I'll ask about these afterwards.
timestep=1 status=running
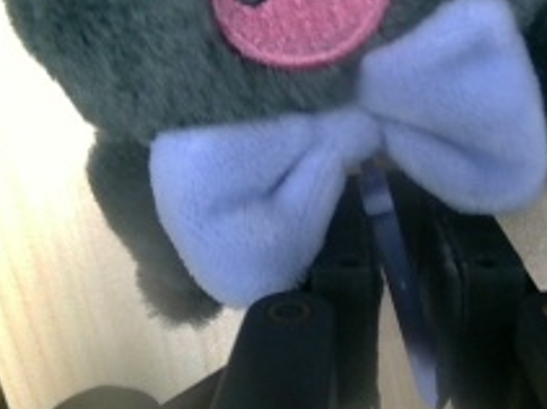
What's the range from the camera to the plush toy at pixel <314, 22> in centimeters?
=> 7.0cm from the camera.
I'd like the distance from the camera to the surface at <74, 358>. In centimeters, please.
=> It's 14.3cm away.
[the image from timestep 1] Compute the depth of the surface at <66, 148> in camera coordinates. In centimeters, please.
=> It's 12.8cm away.
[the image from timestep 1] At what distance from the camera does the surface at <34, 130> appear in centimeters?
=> It's 12.9cm away.
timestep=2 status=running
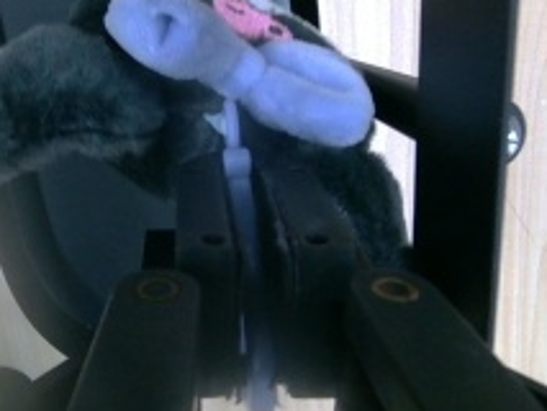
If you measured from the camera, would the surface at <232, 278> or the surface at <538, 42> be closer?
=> The surface at <232, 278> is nearer the lens.
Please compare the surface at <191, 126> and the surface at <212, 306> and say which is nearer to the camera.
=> The surface at <212, 306> sits closer.
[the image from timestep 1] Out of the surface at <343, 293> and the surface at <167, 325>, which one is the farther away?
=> The surface at <167, 325>, by depth.
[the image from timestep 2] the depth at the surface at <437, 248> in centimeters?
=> Somewhere near 9.3cm.
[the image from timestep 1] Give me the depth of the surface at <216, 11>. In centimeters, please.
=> The surface at <216, 11> sits about 7.2cm away.
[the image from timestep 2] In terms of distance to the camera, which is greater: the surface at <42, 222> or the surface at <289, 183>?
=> That would be the surface at <42, 222>.
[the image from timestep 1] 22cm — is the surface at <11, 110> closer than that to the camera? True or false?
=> True.
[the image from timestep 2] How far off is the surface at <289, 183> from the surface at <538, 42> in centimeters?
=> About 22.5cm apart.
